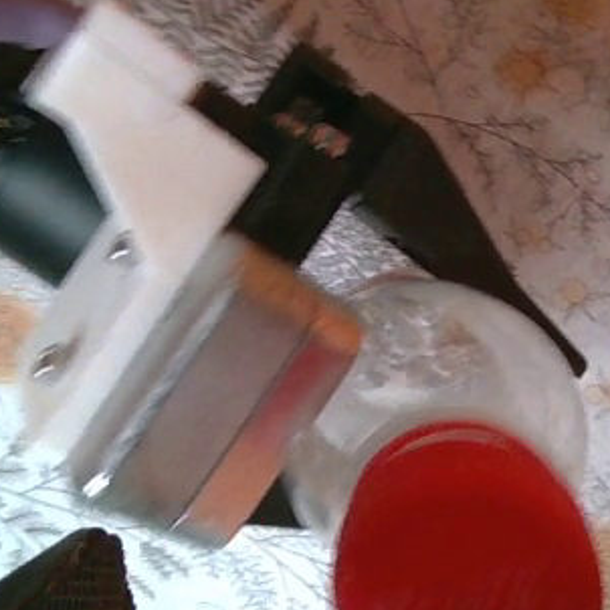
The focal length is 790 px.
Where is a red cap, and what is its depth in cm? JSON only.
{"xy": [467, 574], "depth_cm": 8.1}
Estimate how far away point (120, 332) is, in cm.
10.5
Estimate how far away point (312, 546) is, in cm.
33.9
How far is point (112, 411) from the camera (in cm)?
10.4
